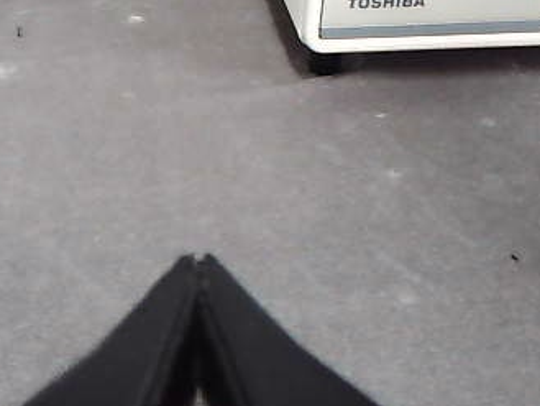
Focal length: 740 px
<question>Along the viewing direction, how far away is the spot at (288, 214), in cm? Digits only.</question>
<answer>33.1</answer>
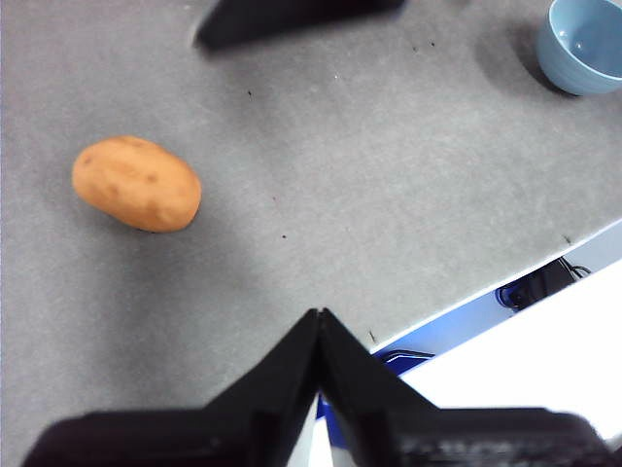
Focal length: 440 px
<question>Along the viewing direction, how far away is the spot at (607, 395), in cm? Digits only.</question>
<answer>37.2</answer>
